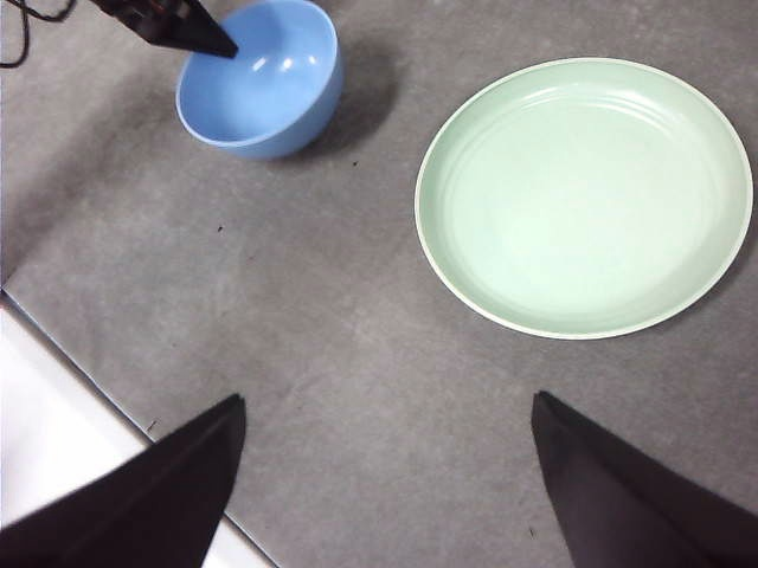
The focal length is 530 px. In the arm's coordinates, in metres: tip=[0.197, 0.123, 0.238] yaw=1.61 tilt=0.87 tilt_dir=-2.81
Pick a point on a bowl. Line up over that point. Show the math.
Bowl: pixel (258, 103)
Spot straight below the gripper: (502, 490)
Offset right in the picture ~ -0.177 m
Offset up in the picture ~ 0.308 m
Picture right, in the arm's axes = (cos(yaw), sin(yaw)) = (cos(1.61), sin(1.61)) = (-0.039, 0.999)
Picture up, in the arm's axes = (-sin(yaw), cos(yaw)) = (-0.999, -0.039)
Move = offset right * picture right + offset up * picture up = -0.177 * (-0.039, 0.999) + 0.308 * (-0.999, -0.039) = (-0.301, -0.189) m
New position = tip + move = (0.197, 0.123) + (-0.301, -0.189) = (-0.104, -0.066) m
Length of the move = sqrt((-0.301)**2 + (-0.189)**2) = 0.355 m
Lined up to begin with (within 0.02 m)? 0.355 >= 0.02, so no
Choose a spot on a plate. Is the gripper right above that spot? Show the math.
Plate: pixel (585, 188)
Spot straight below the gripper: (502, 490)
Offset right in the picture ~ 0.070 m
Offset up in the picture ~ 0.186 m
Picture right, in the arm's axes = (cos(yaw), sin(yaw)) = (cos(1.61), sin(1.61)) = (-0.039, 0.999)
Picture up, in the arm's axes = (-sin(yaw), cos(yaw)) = (-0.999, -0.039)
Move = offset right * picture right + offset up * picture up = 0.070 * (-0.039, 0.999) + 0.186 * (-0.999, -0.039) = (-0.189, 0.063) m
New position = tip + move = (0.197, 0.123) + (-0.189, 0.063) = (0.008, 0.186) m
Length of the move = sqrt((-0.189)**2 + 0.063**2) = 0.199 m
Lined up (within 0.02 m)? 0.199 >= 0.02, so no
